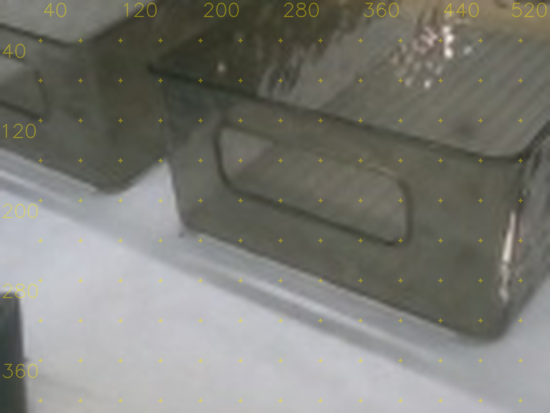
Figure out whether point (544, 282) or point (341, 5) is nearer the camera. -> Point (544, 282).
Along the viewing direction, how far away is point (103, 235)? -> 376 millimetres.
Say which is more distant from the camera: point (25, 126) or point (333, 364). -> Point (25, 126).
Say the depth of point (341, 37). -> 447 millimetres.
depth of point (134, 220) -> 383 millimetres.
